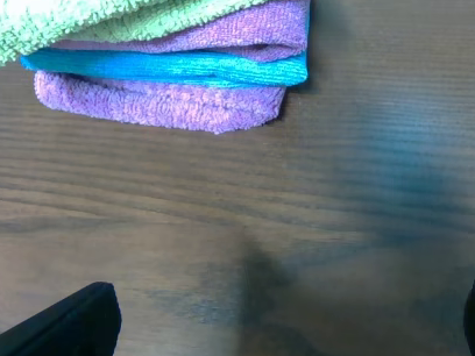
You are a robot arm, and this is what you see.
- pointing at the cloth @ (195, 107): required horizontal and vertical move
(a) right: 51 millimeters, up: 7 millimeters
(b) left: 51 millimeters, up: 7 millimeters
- b
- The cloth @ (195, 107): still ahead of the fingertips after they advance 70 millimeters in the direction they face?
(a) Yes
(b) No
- a
